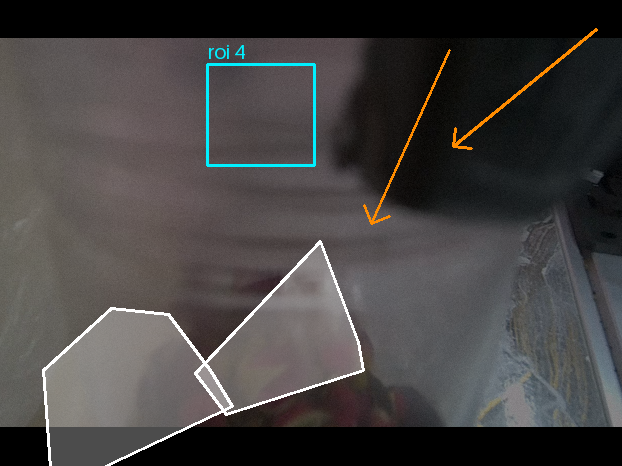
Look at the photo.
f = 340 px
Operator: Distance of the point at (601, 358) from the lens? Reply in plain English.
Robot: As far as I can tell, the point at (601, 358) is 0.248 metres from the camera.
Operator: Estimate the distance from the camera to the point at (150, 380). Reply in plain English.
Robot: The point at (150, 380) lies at roughly 0.136 metres from the camera.
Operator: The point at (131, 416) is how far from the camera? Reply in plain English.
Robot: Relative to the camera, the point at (131, 416) sits at a depth of 0.126 metres.
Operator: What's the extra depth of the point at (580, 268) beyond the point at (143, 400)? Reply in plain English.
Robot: The difference in camera distance, the point at (580, 268) minus the point at (143, 400), is 0.160 metres.
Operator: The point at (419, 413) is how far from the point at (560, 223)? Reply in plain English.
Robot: The real-world distance between the point at (560, 223) and the point at (419, 413) is approximately 0.305 metres.
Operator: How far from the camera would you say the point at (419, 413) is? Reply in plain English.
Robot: The estimated depth of the point at (419, 413) from the camera is 0.085 metres.
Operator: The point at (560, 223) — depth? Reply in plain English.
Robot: Measured from the camera, the point at (560, 223) is 0.316 metres away.
